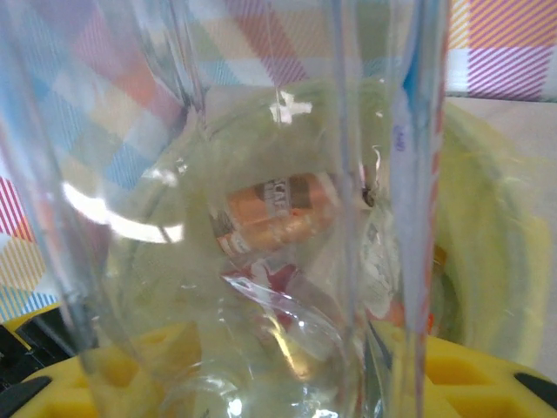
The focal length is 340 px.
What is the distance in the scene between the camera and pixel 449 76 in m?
0.489

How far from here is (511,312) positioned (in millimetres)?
145

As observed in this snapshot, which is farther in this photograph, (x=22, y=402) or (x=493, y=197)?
(x=493, y=197)

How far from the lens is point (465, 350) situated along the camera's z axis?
0.071 metres

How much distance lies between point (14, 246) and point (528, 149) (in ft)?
2.715

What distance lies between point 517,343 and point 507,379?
10.4 cm

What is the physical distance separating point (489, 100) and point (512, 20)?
117mm

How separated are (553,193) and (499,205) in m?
0.322

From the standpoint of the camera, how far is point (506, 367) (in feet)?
0.211

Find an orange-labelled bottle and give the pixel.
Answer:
(274, 213)

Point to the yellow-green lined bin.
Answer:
(487,261)

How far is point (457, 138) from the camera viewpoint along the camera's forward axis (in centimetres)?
18.7

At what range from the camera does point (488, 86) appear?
47.6cm

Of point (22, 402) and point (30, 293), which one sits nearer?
point (22, 402)

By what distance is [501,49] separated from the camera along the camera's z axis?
16.51 inches

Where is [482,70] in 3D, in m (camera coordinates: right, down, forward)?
(0.281, -0.188, 0.457)

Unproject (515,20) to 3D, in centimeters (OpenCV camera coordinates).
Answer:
(27.2, -21.4, 38.3)

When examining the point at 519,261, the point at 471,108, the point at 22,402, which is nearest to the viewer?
the point at 22,402

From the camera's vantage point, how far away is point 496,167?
167 mm
